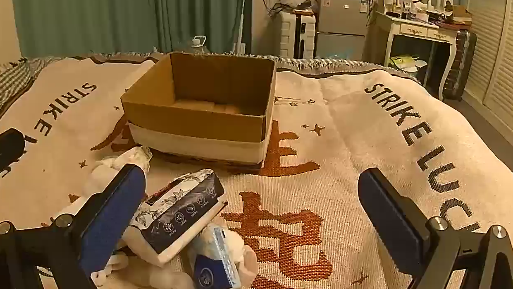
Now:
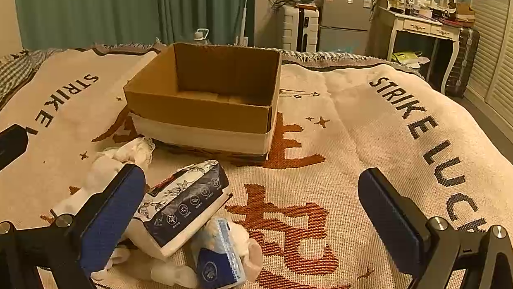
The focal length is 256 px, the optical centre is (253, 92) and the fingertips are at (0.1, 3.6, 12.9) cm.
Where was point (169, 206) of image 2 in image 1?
[165, 214]
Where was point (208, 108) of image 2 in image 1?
[204, 118]
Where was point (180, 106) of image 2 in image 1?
[177, 116]
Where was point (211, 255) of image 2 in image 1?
[207, 261]
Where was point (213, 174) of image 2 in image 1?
[208, 183]
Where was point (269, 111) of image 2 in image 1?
[264, 120]
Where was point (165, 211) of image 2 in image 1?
[162, 219]
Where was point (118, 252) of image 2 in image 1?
[116, 259]
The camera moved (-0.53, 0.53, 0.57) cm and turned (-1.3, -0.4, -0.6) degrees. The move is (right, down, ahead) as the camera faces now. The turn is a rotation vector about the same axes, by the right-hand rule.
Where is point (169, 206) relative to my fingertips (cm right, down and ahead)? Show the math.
In image 1: (165, 214)
Lens distortion: too large to triangulate
Depth ≈ 20.5 cm
Right of the camera ≈ -7.5 cm
Down from the camera ≈ 10.2 cm
Offset = (right, down, depth) - fingertips = (-7.5, 10.2, 20.5) - (0.1, 3.6, 12.9) = (-7.6, 6.6, 7.6) cm
Would the fingertips close on that exact spot? no
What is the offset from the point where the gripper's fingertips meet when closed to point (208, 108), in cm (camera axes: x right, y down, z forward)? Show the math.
In image 1: (204, 118)
Lens distortion: small
Without the rotation = (204, 118) rotated by (1.3, 0.4, 0.6) degrees = (206, 112)
Disparity in y = 112 - 108 = 4 px, too small to triangulate
Depth ≈ 32.1 cm
Right of the camera = (x - centre x) × depth / focal length = (208 - 253) × 32.1 / 256 = -5.6 cm
Down from the camera = (y - centre y) × depth / focal length = (108 - 92) × 32.1 / 256 = 2.0 cm
Offset = (right, down, depth) - fingertips = (-5.6, 2.0, 32.1) - (0.1, 3.6, 12.9) = (-5.7, -1.6, 19.2) cm
Would the fingertips close on that exact spot? no
